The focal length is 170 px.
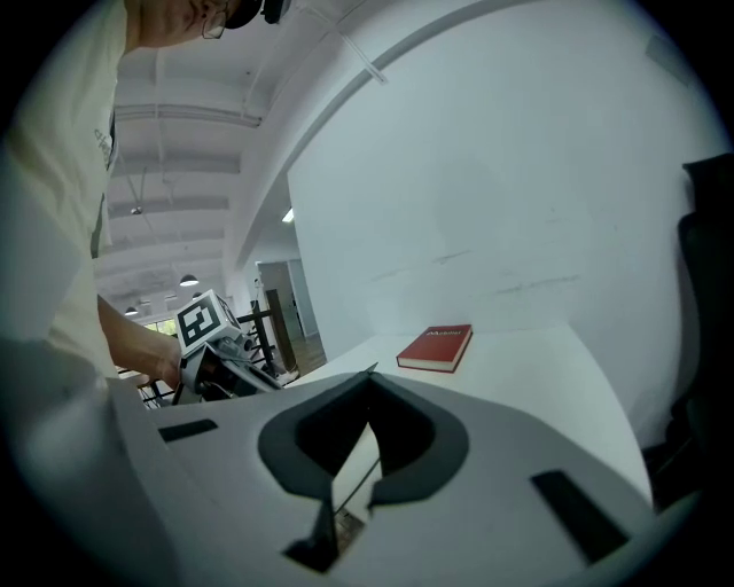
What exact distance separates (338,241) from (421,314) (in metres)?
0.574

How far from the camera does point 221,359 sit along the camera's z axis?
151 mm

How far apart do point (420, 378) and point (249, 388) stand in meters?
0.369

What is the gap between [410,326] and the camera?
2.343ft

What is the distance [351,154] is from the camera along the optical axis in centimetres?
72.7

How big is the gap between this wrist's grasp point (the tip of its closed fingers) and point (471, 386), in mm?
327

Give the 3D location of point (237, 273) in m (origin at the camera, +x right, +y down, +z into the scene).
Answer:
(-3.190, -0.497, 3.666)

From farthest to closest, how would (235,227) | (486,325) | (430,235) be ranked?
(235,227)
(430,235)
(486,325)

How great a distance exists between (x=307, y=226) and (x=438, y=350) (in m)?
1.061

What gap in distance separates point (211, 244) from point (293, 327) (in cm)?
324.8

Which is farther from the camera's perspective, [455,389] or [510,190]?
[510,190]

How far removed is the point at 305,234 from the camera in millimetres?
1117

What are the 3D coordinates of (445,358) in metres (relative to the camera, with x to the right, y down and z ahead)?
(0.195, 0.162, 0.395)

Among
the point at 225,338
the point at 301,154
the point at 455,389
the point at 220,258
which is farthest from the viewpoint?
the point at 220,258

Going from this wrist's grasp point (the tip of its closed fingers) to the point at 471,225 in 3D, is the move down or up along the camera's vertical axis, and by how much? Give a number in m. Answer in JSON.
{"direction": "up", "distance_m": 0.272}

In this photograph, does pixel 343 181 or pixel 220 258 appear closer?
pixel 343 181

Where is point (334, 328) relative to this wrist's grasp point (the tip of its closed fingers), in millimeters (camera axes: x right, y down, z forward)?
(-207, 173, 986)

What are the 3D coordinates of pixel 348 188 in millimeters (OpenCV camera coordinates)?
(-97, -529, 788)

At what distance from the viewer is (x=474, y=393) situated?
0.279m

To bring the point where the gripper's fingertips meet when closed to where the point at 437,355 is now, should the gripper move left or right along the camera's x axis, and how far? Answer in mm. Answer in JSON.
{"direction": "right", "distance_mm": 191}

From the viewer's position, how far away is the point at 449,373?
0.376 meters

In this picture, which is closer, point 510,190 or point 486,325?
point 510,190

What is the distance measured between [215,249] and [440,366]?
19.374ft

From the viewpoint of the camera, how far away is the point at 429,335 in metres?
0.573

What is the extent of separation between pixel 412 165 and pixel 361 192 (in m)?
0.267

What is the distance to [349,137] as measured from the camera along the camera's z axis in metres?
0.713

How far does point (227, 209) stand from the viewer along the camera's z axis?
9.646 feet
